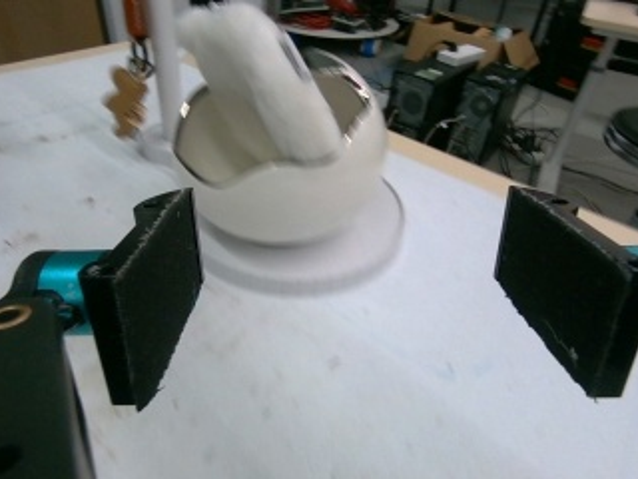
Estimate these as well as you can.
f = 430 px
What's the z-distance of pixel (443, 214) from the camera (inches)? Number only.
13.9
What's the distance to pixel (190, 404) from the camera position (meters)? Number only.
0.209
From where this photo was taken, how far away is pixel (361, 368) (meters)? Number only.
0.233
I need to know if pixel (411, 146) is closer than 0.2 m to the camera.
no
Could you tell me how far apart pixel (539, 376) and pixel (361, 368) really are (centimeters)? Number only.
9.8
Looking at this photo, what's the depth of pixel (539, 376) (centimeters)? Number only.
23.8
